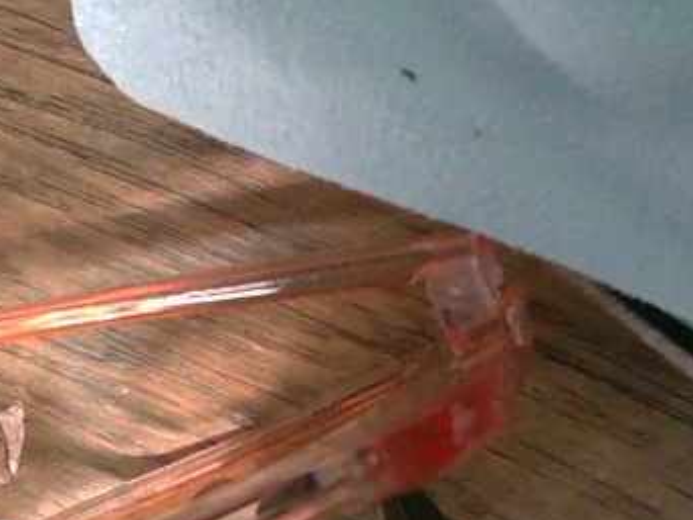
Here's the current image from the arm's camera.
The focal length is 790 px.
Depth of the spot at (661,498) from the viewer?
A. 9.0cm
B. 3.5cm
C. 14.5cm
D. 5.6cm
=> A.
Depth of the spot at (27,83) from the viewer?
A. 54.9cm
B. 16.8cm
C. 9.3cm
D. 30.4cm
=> C.
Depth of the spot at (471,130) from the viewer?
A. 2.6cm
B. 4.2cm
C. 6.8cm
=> C.
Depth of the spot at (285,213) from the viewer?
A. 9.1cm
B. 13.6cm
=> A.
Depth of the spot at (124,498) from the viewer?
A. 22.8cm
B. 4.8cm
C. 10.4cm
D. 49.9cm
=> C.
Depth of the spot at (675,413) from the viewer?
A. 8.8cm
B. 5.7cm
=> A.
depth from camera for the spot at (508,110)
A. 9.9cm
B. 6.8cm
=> B.
